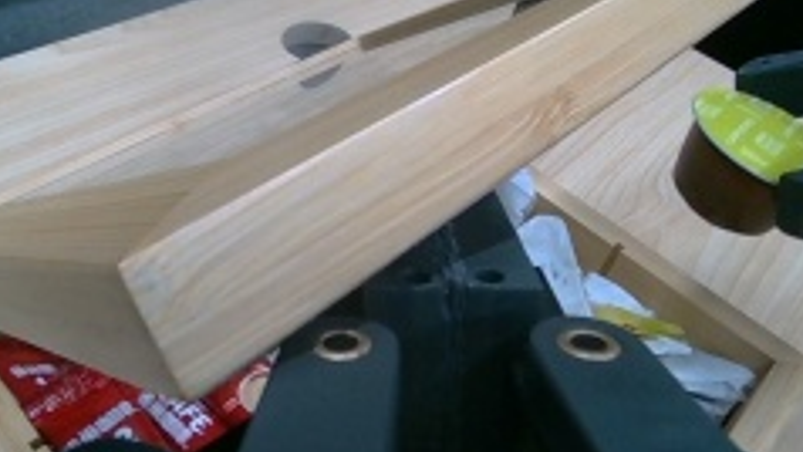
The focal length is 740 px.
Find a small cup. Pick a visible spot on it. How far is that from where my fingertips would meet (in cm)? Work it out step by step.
Where the fingertips would meet: pixel (410, 234), depth ~ 11.4 cm
Small cup: pixel (750, 143), depth ~ 23.0 cm
Forward = object depth - fingertip depth = 23.0 - 11.4 = 11.6 cm
Right of the fingertips ~ 11.7 cm
Down from the fingertips ~ -2.1 cm
Total distance = sqrt(forward**2 + right**2 + down**2) = sqrt(11.6**2 + 11.7**2 + (-2.1)**2) = 16.6 cm
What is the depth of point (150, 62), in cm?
45.5
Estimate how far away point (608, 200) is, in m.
0.425
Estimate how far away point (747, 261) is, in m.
0.406
